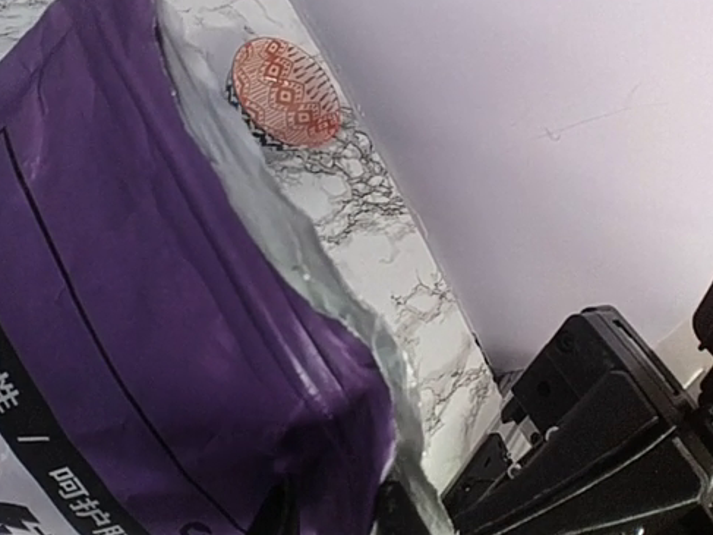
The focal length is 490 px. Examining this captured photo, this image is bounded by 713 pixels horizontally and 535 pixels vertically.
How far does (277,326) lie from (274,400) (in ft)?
0.048

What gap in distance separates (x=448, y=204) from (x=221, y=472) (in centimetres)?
55.7

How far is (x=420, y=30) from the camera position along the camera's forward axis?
539 mm

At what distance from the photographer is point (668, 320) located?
1.634 feet

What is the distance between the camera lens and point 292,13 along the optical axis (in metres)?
0.542

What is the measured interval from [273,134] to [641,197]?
0.389 metres

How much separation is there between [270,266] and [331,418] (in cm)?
3.0

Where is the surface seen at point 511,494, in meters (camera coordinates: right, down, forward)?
(0.037, 0.053, 0.104)

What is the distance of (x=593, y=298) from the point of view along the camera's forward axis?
546 mm

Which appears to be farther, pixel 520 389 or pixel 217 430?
pixel 520 389

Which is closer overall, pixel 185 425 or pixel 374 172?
pixel 185 425

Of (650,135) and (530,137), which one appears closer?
(650,135)

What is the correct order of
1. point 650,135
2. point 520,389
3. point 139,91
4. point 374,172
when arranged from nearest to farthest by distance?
1. point 139,91
2. point 520,389
3. point 650,135
4. point 374,172

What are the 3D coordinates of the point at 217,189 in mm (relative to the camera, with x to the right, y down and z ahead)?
(-21, -12, 73)

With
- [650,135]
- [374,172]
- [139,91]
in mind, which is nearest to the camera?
[139,91]

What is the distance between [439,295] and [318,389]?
1.652 feet

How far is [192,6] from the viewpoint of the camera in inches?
17.38

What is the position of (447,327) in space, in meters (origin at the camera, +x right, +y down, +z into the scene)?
(0.106, 0.070, 0.568)

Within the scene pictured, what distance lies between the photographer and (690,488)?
0.321 ft

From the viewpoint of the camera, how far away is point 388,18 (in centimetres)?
55.6

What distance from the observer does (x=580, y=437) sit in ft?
0.366

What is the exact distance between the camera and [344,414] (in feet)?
0.277

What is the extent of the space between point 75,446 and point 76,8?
0.271ft
